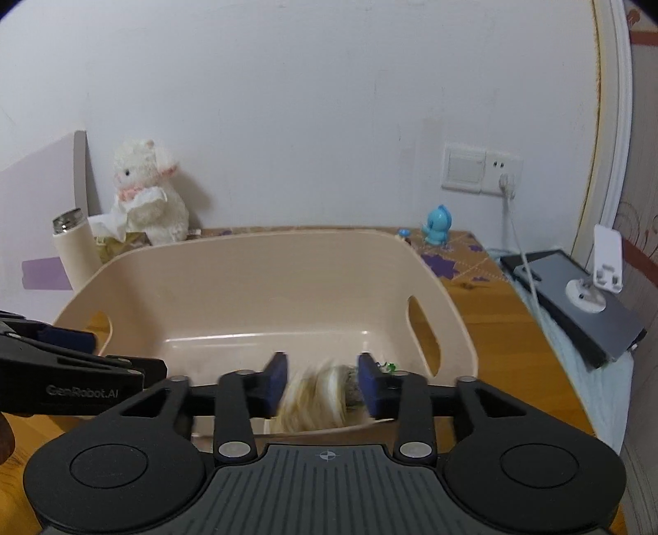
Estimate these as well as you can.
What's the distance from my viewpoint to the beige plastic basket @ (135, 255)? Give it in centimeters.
26.3 centimeters
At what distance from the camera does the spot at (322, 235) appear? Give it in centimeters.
27.8 centimeters
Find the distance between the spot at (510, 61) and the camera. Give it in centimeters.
37.8 centimeters
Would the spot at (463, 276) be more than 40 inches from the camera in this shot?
no
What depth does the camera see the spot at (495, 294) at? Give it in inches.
15.4 inches
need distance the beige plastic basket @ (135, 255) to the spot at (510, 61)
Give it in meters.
0.672 meters
